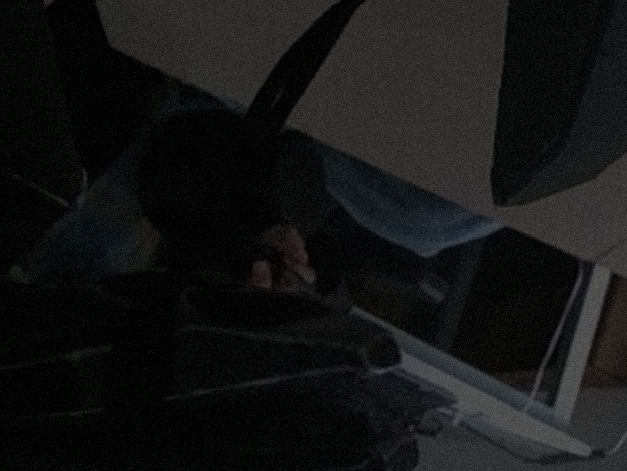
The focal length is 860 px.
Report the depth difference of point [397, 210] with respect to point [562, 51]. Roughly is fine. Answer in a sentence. Seen from the camera, point [397, 210] lies further off than point [562, 51] by about 638mm.
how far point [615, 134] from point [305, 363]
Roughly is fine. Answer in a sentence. The distance separating point [615, 134] and point [305, 363] is roughly 41mm.
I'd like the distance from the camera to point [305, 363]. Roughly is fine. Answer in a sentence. The camera's distance to point [305, 363] comes out to 96mm.
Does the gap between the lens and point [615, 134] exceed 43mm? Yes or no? yes
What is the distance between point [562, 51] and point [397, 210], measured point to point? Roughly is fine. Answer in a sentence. As the crow flies, point [562, 51] to point [397, 210] is 640mm.
